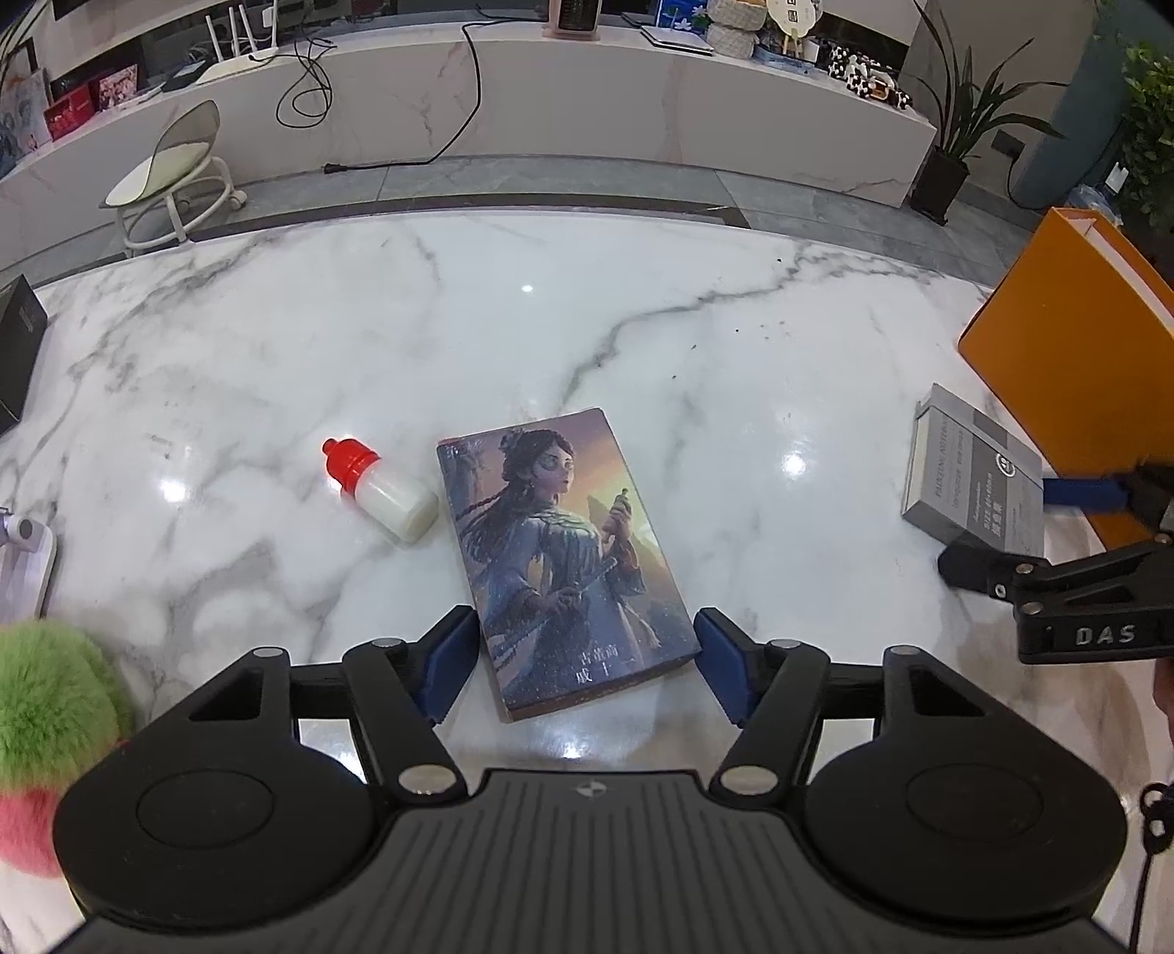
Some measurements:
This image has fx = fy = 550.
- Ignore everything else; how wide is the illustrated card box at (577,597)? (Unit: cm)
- 5.4 cm
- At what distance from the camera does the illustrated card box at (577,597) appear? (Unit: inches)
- 5.7 in
